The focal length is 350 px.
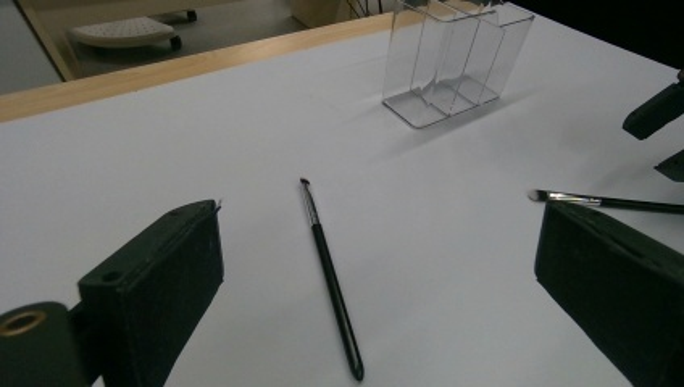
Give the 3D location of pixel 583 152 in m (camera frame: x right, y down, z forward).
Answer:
(0.223, -0.038, 0.322)

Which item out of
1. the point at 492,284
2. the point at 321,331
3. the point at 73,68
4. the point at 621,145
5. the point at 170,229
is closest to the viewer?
the point at 170,229

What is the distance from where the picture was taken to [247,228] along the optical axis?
0.25 meters

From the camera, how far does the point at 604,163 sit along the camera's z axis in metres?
0.31

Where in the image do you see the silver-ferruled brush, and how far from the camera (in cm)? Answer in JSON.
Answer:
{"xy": [602, 200], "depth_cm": 27.5}

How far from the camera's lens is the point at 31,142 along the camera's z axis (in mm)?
295

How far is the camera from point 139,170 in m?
0.28

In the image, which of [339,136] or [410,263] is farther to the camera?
[339,136]

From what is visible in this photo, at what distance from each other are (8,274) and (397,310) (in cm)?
23.7

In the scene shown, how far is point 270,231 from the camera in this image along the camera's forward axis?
9.65 inches

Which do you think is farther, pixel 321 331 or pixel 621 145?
pixel 621 145

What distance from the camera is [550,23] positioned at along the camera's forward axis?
1.760 ft

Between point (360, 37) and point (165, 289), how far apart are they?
1.538 feet

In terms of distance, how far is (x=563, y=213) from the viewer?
0.275 feet

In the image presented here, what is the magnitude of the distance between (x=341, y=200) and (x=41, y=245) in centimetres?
20.2

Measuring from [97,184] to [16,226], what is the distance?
0.177ft

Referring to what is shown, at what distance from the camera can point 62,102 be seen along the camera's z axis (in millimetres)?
367

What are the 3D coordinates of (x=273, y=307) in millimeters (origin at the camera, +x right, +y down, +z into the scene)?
(-41, 67, 207)
